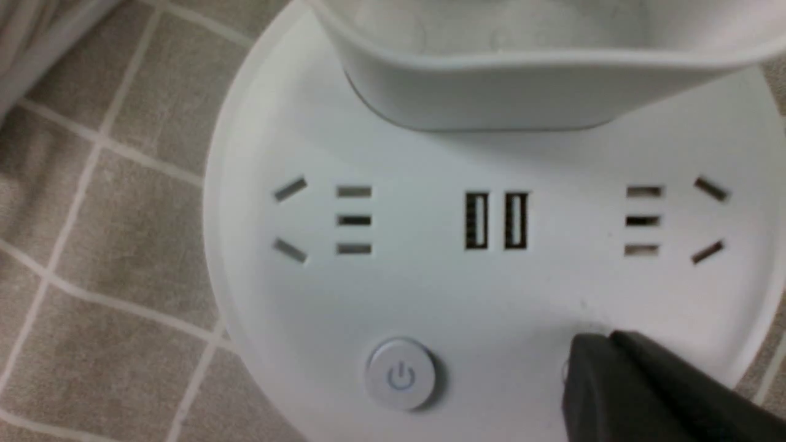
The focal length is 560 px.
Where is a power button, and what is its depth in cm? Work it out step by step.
Location: (400, 374)
Endpoints: (394, 409), (409, 339)
Size in pixels = √((409 − 394)² + (409 − 339)²) = 72 px
Actual size ≈ 1.6 cm
Depth = focal length × actual size / size in pixels = 560 × 1.6 / 72 = 12.4 cm
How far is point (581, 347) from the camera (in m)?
0.11
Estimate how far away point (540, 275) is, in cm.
12.3
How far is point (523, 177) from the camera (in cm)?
12.2
